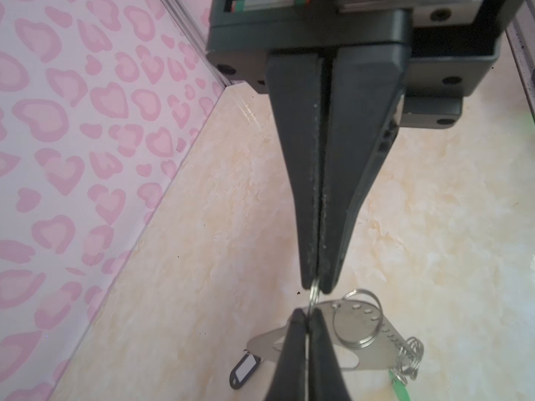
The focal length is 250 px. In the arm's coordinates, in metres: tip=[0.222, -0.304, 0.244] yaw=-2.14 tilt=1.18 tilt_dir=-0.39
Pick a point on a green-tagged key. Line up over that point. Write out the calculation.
Green-tagged key: pixel (401, 385)
Spot straight below the gripper: (389, 370)
Error right in the picture ≈ 0.009 m
Error up in the picture ≈ -0.012 m
Picture right, in the arm's axes = (cos(yaw), sin(yaw)) = (cos(-2.14), sin(-2.14)) = (-0.539, -0.842)
Picture up, in the arm's axes = (-sin(yaw), cos(yaw)) = (0.842, -0.539)
Move = error right × picture right + error up × picture up = 0.009 × (-0.539, -0.842) + (-0.012) × (0.842, -0.539) = (-0.015, -0.001) m
Goal = tip + move = (0.222, -0.304) + (-0.015, -0.001) = (0.207, -0.305) m
Distance to move = √((-0.015)² + (-0.001)²) = 0.015 m
Lined up before moving (within 0.02 m)? 0.015 < 0.02, so yes
